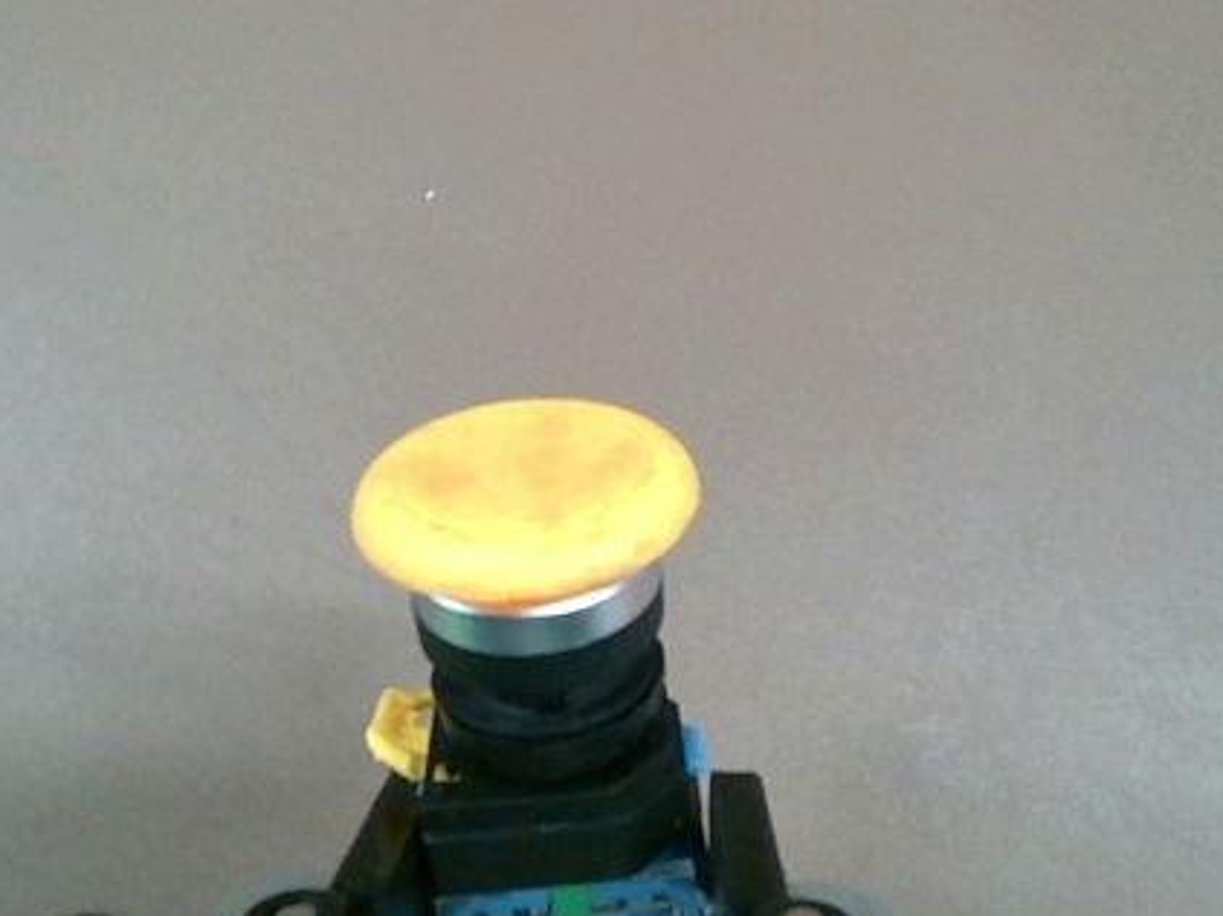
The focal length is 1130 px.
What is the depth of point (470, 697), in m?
0.129
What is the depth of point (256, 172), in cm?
32.4
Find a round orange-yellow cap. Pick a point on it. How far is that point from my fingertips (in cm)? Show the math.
Where the fingertips would meet: at (576, 877), depth ≈ 16.4 cm
Round orange-yellow cap: at (537, 500), depth ≈ 12.1 cm
Ahead = object depth − fingertip depth = 12.1 − 16.4 = -4.3 cm
Right of the fingertips ≈ -0.1 cm
Down from the fingertips ≈ -5.7 cm
Total distance = √(ahead² + right² + down²) = √((-4.3)² + (-0.1)² + (-5.7)²) = 7.1 cm
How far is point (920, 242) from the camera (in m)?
0.329
